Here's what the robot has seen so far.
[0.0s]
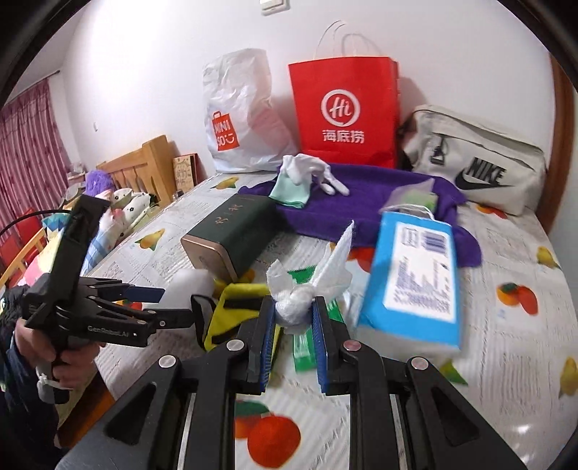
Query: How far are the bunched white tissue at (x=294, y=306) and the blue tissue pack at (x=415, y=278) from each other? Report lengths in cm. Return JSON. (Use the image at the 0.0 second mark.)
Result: {"estimate_cm": 12.1}
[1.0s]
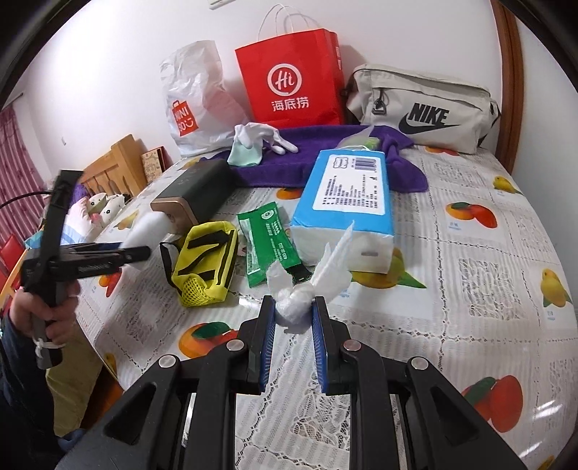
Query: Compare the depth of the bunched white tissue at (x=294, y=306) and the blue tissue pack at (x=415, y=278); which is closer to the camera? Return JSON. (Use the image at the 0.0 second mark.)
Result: {"estimate": "bunched white tissue"}
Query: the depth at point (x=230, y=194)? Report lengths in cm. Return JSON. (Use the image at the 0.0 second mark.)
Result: {"estimate_cm": 48.6}
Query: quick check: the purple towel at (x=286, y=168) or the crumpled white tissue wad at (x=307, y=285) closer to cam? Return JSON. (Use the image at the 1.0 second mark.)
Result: {"estimate": "crumpled white tissue wad"}
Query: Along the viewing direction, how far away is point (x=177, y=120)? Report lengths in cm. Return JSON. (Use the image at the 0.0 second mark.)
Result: {"estimate_cm": 76.3}
